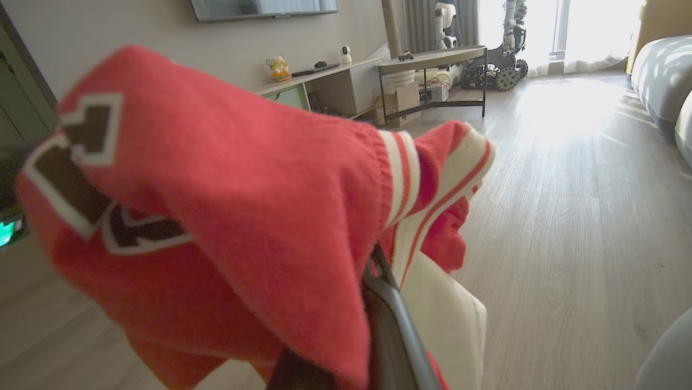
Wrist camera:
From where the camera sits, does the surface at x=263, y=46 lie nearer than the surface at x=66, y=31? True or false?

false

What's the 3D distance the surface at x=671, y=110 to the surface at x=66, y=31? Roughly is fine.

Estimated: 2571 millimeters.

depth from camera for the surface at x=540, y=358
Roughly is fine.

Approximately 559 millimeters.

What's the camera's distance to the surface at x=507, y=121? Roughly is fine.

I'd say 1851 millimeters.

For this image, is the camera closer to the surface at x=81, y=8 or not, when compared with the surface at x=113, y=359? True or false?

false

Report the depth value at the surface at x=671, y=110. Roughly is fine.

Approximately 1108 millimeters.

